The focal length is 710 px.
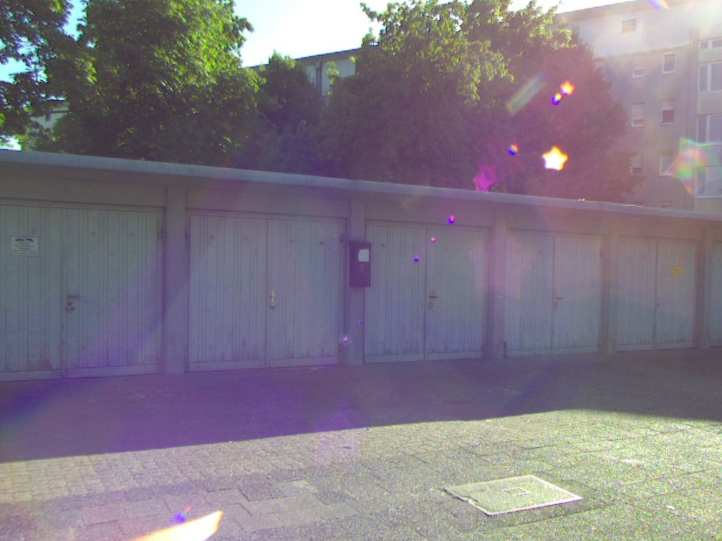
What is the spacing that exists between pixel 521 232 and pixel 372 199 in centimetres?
319

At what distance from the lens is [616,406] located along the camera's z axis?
8.10m

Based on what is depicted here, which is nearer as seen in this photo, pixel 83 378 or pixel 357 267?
pixel 83 378

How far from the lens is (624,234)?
46.6 ft

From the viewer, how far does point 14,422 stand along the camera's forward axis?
22.6 feet

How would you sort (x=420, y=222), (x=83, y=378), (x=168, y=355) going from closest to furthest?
1. (x=83, y=378)
2. (x=168, y=355)
3. (x=420, y=222)

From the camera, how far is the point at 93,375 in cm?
941

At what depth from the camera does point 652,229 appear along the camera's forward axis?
14378 millimetres

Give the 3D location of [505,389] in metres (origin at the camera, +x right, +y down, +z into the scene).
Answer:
(1.93, 1.53, 9.40)

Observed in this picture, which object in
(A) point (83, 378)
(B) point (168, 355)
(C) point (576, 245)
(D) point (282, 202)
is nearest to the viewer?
(A) point (83, 378)

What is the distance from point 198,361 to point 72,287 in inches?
77.9

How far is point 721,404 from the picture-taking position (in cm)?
816

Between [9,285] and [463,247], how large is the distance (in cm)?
707

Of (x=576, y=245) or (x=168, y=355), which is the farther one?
(x=576, y=245)

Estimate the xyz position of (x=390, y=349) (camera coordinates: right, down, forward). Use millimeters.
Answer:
(492, 1259, 11682)

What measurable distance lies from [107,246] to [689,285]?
38.4 ft

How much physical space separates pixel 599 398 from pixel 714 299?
7.99 meters

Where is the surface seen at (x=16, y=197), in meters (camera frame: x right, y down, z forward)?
(-4.38, -0.88, 9.17)

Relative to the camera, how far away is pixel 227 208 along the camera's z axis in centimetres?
1043

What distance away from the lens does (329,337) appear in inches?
441

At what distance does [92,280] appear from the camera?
960 cm

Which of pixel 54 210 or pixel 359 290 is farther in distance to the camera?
pixel 359 290

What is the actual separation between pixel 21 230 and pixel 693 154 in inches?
1430
